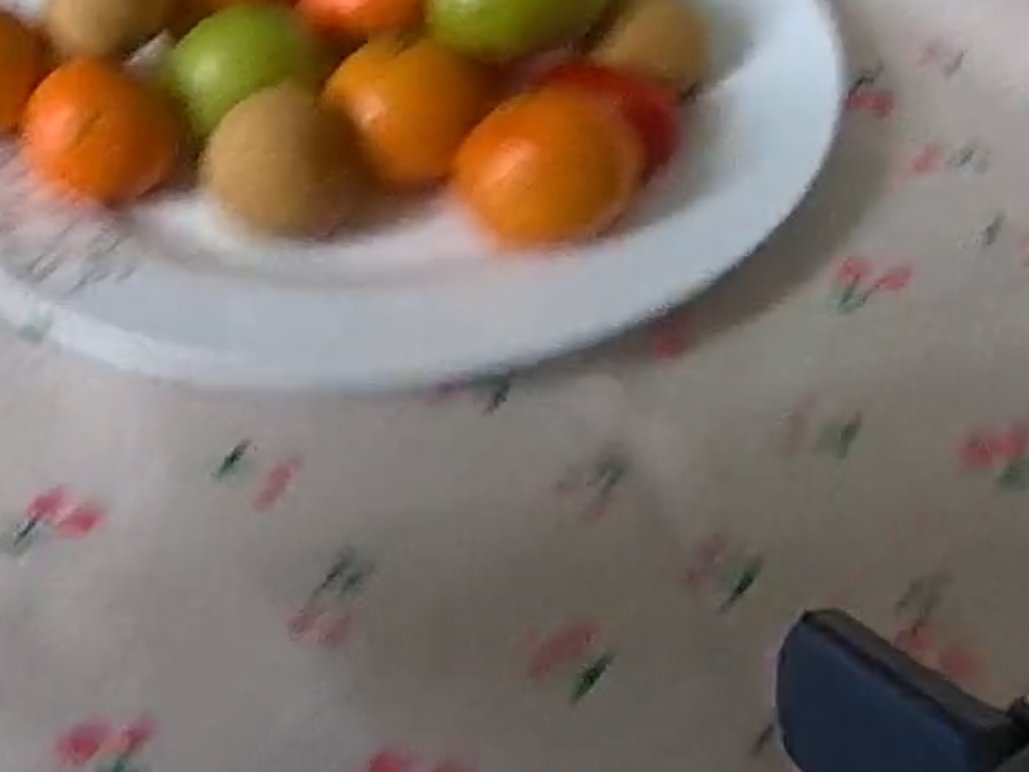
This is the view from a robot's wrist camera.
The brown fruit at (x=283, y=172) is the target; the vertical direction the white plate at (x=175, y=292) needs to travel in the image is up.
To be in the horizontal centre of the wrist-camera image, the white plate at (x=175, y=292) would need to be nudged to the right.
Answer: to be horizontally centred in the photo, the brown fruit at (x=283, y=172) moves right.
